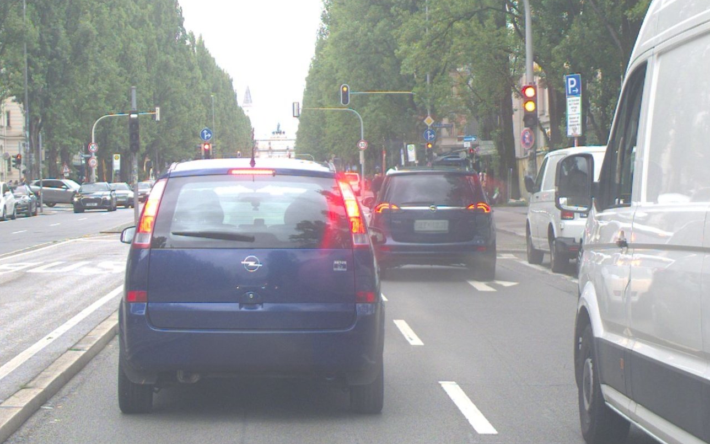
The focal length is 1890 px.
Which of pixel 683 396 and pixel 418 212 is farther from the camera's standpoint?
pixel 418 212

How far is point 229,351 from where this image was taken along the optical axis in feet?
37.2

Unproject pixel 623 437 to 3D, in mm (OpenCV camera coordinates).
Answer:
(1455, 1158, 10291)

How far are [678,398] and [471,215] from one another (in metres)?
18.5

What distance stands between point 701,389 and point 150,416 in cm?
488

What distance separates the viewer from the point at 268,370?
1132 centimetres

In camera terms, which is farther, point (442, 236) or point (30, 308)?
point (442, 236)

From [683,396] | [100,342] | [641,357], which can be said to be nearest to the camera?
[683,396]

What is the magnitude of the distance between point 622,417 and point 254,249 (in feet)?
8.28

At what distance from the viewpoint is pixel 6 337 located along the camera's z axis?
1605 centimetres

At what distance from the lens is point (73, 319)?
716 inches

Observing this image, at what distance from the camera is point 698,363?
799 centimetres

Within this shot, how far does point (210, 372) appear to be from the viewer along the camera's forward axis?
37.4ft

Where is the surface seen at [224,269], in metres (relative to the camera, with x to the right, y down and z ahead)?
(-0.79, 0.29, 11.39)

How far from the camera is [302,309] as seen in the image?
11385 mm

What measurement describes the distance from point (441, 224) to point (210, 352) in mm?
15578

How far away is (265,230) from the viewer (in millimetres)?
11924

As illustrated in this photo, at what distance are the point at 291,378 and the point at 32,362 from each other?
284 cm

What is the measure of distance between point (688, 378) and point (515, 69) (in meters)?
59.6

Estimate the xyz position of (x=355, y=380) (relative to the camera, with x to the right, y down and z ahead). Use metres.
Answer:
(0.00, 0.99, 11.86)

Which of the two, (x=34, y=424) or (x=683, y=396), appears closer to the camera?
(x=683, y=396)

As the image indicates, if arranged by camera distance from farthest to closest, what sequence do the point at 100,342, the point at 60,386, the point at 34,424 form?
the point at 100,342
the point at 60,386
the point at 34,424

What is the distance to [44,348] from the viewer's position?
15.1m
